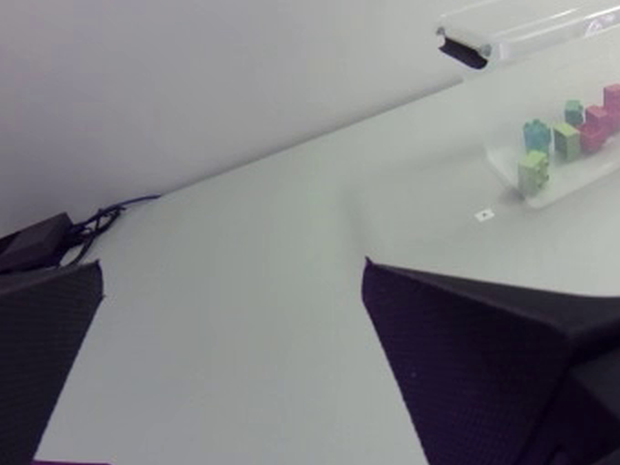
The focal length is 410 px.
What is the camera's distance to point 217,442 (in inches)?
11.60

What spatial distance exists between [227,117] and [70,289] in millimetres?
672

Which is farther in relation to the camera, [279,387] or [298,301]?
[298,301]

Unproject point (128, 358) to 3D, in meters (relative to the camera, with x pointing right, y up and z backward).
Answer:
(-0.189, -0.144, -0.406)

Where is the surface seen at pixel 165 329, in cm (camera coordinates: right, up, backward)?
(-15.6, -11.1, -43.1)

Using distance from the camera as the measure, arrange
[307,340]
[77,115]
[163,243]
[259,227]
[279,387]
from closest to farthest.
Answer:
1. [279,387]
2. [307,340]
3. [259,227]
4. [163,243]
5. [77,115]

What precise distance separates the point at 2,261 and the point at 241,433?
658 mm

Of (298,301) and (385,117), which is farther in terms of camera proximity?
(385,117)

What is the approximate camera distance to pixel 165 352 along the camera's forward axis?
40.0 centimetres

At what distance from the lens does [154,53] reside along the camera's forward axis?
2.048 feet

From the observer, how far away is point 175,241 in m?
0.595

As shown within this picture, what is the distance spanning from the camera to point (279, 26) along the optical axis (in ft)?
2.064

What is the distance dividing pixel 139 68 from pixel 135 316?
436mm

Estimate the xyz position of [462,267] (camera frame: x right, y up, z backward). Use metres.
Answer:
(0.141, -0.035, -0.364)

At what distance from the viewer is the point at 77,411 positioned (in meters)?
0.352

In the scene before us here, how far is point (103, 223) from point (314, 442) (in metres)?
0.647

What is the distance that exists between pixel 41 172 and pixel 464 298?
2.882ft

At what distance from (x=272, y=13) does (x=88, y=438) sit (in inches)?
25.86

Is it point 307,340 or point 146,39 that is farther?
point 146,39

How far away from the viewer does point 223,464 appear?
27.7cm

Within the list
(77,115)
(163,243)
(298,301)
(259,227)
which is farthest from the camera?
(77,115)

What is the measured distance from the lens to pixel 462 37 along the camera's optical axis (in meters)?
0.347

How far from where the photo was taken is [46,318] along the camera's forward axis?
0.227 feet
